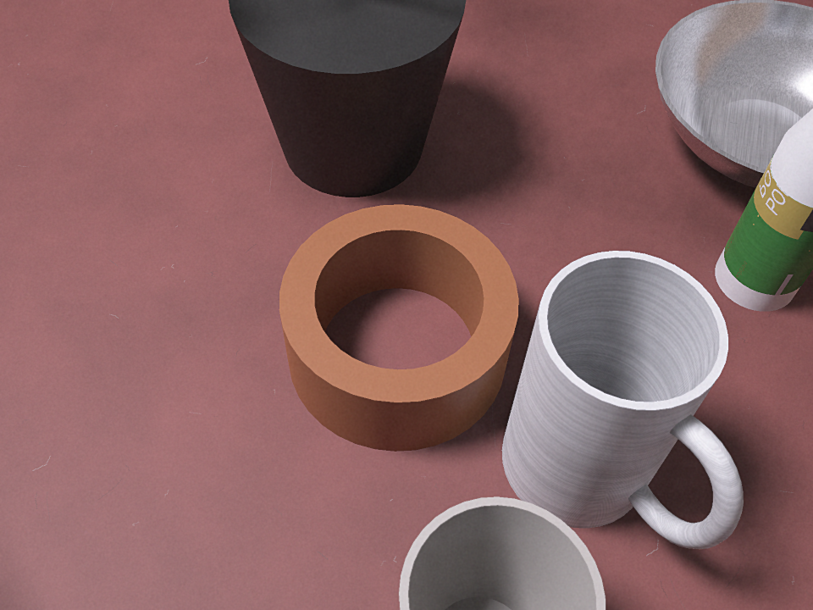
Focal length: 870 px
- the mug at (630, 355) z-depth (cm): 37.4
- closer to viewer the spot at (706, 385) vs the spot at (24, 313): spot at (706, 385)
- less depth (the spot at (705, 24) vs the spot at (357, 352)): spot at (357, 352)
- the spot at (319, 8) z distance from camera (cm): 41.7
